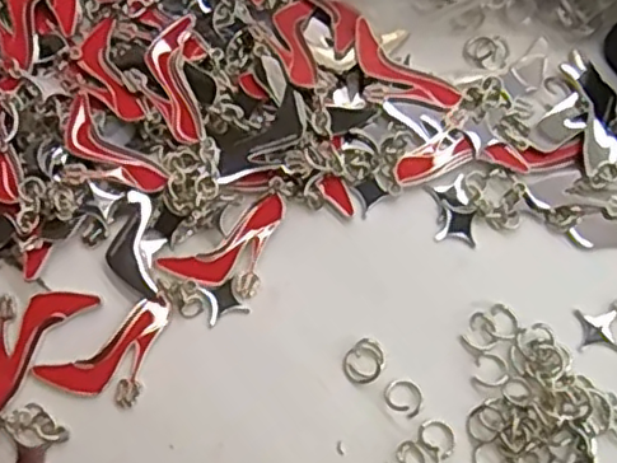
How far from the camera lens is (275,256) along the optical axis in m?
0.265

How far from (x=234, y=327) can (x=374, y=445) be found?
0.059 m

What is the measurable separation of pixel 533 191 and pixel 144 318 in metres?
0.141

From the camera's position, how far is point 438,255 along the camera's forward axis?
0.273m

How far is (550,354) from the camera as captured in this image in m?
0.259

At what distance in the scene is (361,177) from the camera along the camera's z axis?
0.275 m

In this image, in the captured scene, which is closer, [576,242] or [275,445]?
[275,445]

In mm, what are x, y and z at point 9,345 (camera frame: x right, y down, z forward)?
(-97, 37, 250)

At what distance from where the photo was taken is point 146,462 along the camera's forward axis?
243mm

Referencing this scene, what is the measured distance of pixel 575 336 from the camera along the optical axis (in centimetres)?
26.6

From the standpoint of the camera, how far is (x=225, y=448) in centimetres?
24.6

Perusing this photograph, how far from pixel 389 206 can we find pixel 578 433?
9.6 centimetres

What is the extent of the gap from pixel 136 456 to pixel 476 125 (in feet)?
0.531

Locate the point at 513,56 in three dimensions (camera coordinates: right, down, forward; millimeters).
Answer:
(77, -66, 297)

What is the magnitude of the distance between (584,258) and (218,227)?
12.8 cm

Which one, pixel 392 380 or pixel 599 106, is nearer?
pixel 392 380

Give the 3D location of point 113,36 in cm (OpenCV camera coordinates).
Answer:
(-7.2, -7.2, 28.6)

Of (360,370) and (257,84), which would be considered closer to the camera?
(360,370)

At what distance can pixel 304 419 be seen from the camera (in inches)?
9.89

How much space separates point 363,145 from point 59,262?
0.111m

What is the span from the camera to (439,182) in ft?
0.910
